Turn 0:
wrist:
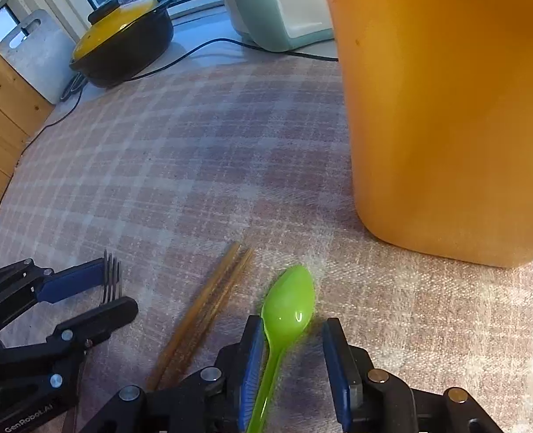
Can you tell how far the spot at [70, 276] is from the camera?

Roughly 14.0 cm.

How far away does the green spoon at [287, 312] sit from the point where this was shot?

11.6 cm.

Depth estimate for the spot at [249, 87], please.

21.5 cm from the camera.

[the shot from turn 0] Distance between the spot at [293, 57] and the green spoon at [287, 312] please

Somewhere around 22.3 cm.

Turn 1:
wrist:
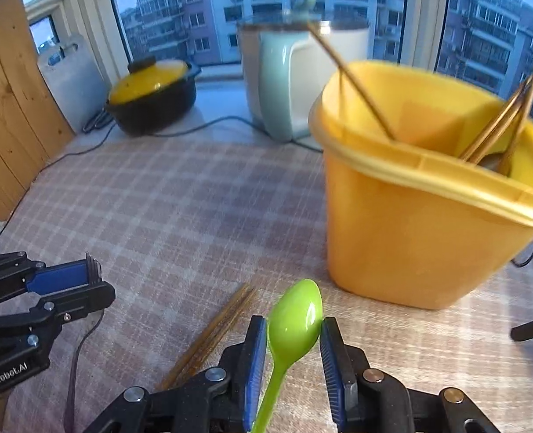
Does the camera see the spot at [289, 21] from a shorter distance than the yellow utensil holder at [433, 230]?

No

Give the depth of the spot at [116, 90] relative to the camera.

It's about 36.1 cm away.

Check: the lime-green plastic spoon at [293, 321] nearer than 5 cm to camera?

No

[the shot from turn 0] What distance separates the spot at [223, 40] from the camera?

Somewhere near 27.0 cm.

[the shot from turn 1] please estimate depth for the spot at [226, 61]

52.2 cm.

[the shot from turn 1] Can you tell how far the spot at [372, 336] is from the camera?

That's 17.2 cm.

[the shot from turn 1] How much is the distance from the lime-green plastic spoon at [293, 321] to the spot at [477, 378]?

My estimate is 16.7 cm.

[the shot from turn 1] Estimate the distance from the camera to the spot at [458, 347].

Looks like 15.2 cm.

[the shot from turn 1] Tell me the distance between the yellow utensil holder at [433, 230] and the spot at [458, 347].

About 12.8 cm.

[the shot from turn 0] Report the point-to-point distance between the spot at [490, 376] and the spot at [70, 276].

roughly 25.2 cm

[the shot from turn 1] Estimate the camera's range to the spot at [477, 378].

Depth: 13.1 cm.

